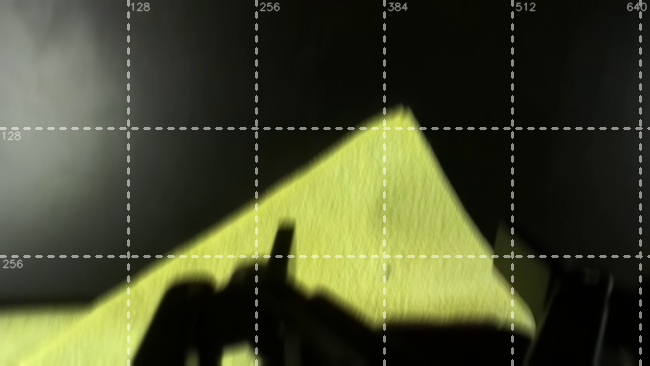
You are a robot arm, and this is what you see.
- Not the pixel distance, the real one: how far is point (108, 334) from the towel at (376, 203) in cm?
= 18.0
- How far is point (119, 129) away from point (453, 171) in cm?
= 19.1
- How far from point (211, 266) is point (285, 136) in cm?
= 9.1
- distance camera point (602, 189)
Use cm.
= 22.0
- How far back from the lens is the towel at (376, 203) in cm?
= 21.9
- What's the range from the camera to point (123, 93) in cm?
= 20.2
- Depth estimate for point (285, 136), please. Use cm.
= 21.0
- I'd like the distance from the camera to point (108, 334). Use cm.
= 22.6
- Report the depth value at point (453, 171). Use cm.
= 21.6
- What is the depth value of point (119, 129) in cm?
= 20.8
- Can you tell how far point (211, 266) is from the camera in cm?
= 22.5
